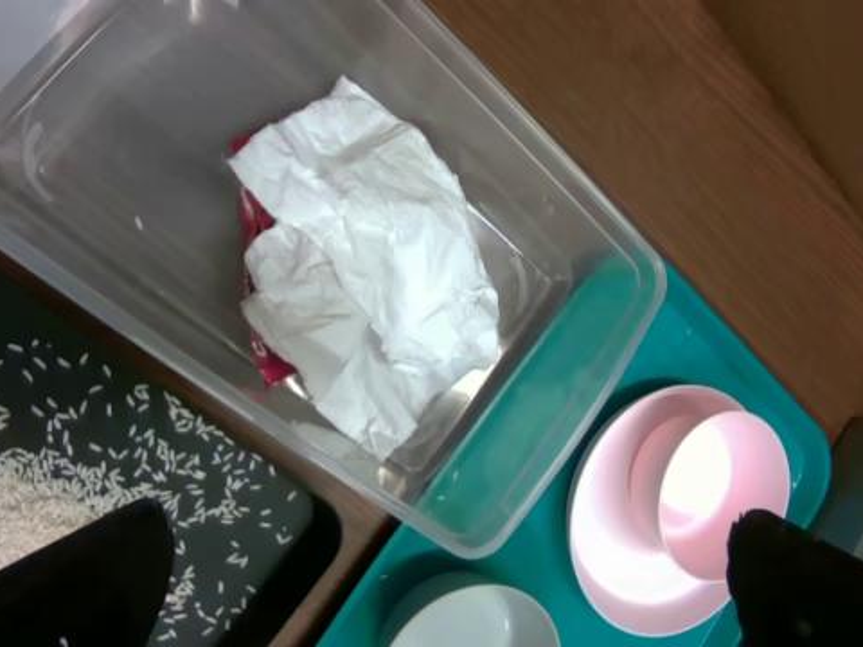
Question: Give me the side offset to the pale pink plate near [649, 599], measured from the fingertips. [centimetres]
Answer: 14.9 cm right.

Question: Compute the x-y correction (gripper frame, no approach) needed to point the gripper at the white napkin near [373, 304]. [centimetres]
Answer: It's 4.2 cm left and 5.3 cm down in the gripper's frame.

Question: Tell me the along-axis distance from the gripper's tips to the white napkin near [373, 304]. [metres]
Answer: 0.208 m.

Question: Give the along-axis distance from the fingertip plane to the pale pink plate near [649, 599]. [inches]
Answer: 9.3 in in the pointing direction.

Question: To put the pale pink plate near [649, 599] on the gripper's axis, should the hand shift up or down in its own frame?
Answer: Move the gripper down.

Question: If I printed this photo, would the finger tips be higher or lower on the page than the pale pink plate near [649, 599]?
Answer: In the photo, the finger tips appear higher than the pale pink plate near [649, 599].

